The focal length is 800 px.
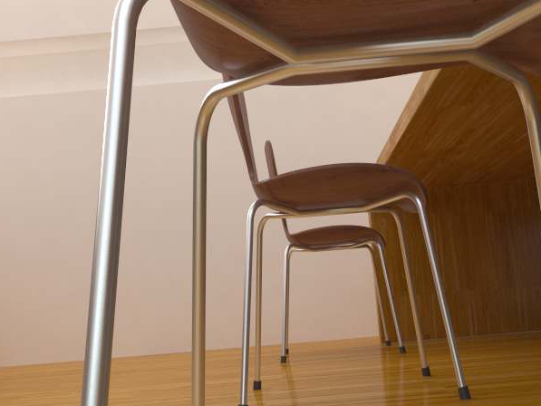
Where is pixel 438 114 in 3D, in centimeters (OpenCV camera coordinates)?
(37, -19, 176)

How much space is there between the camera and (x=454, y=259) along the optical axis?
2945 millimetres

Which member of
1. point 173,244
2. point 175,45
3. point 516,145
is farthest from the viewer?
point 175,45

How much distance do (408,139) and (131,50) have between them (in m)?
1.65

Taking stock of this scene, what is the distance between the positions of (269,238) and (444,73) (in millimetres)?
2188

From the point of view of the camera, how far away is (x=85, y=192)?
3.62 metres

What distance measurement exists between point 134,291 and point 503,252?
1.60 m

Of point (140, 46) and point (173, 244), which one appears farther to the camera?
point (140, 46)

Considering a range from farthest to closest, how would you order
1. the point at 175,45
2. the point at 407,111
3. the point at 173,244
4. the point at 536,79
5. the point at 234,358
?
1. the point at 175,45
2. the point at 173,244
3. the point at 234,358
4. the point at 407,111
5. the point at 536,79

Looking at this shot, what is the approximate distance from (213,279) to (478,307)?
1.20 meters

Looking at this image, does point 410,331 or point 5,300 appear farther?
point 5,300

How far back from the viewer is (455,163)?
2.45 m

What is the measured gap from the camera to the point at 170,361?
2.94 m

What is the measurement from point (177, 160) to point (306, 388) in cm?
213

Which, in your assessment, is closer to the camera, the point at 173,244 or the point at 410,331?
the point at 410,331

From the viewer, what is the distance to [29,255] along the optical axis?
3.60m

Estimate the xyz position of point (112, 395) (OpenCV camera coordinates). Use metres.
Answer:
(-0.36, 0.44, 1.82)

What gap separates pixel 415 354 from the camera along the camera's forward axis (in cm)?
228

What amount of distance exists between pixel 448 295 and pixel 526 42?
241 centimetres

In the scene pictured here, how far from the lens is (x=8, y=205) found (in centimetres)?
363

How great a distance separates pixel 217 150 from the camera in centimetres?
362

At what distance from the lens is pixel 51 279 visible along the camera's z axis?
3.58 metres

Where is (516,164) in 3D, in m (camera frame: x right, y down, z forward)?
(0.79, -0.12, 2.57)
